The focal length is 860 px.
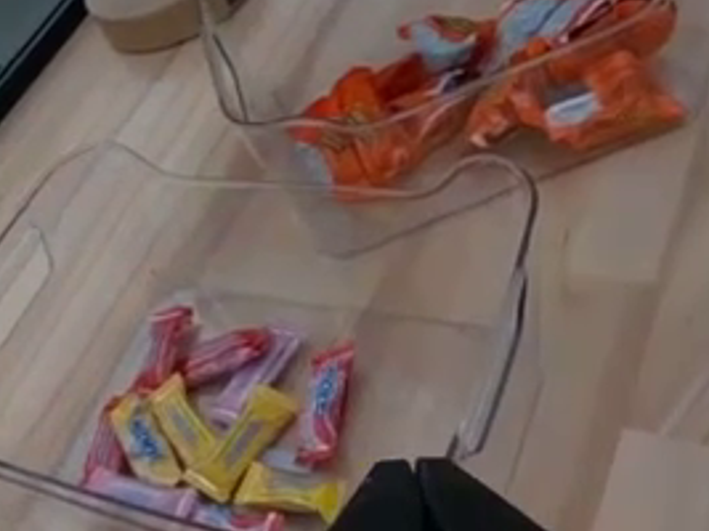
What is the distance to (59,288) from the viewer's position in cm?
54.2

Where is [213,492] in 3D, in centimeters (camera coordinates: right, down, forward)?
(-6.6, 10.6, 39.2)

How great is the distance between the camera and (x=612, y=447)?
362mm

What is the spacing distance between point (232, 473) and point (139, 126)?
0.32 metres

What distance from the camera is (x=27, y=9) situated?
9.019ft

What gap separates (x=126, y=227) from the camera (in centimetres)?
56.0

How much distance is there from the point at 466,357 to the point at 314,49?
296mm

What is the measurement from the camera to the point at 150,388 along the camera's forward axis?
443 mm

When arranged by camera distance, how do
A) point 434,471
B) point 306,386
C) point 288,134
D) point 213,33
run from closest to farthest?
point 434,471
point 306,386
point 288,134
point 213,33

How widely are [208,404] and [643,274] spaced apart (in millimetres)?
224

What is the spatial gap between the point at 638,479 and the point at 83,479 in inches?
10.57

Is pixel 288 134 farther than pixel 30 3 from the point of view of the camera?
No

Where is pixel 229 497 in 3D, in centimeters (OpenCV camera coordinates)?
(-5.9, 10.9, 39.5)

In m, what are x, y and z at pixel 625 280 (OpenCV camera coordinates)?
(0.128, 0.008, 0.416)

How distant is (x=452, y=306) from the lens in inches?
17.22

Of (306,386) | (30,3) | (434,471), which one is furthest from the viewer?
(30,3)

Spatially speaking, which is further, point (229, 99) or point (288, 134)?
point (229, 99)

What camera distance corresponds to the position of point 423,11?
60.8cm

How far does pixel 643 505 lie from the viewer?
1.122ft

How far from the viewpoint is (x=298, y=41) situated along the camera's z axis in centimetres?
63.5

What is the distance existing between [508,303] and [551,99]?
12.6 cm

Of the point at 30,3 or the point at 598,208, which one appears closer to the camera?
the point at 598,208

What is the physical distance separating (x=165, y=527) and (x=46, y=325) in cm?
18.1
